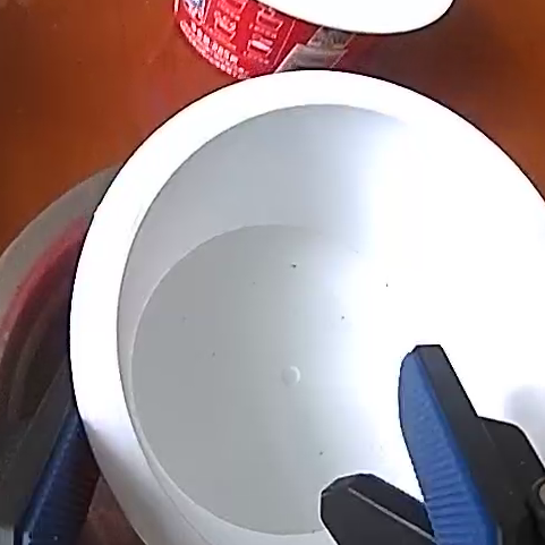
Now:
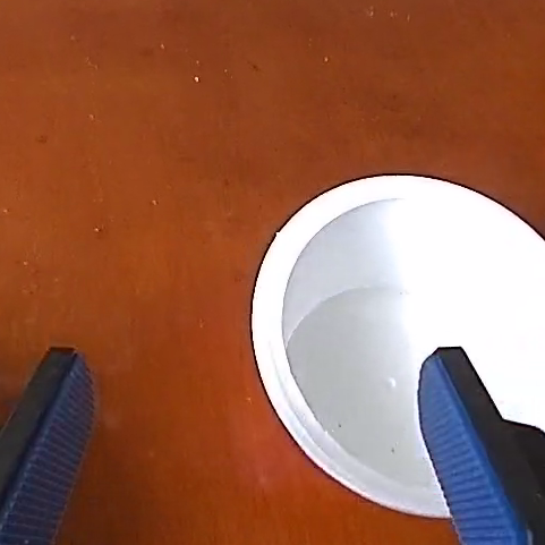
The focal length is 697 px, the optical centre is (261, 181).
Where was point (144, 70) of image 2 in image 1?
out of view
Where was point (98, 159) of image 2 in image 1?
out of view
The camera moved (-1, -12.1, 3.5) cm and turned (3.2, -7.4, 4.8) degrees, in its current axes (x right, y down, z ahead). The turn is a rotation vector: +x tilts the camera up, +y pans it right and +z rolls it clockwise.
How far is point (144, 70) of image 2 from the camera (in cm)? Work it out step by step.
Match in image 1: out of view, so can't triangulate
Depth ≈ 30.5 cm
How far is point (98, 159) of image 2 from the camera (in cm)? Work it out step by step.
Match in image 1: out of view, so can't triangulate
Depth ≈ 27.1 cm
